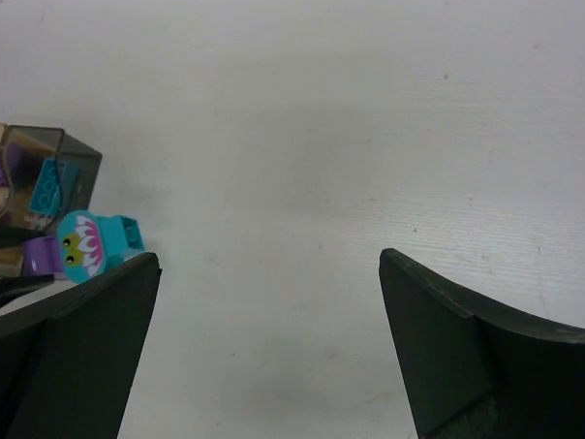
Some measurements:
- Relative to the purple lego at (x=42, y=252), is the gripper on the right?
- Yes
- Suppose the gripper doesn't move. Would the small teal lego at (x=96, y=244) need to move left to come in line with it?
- No
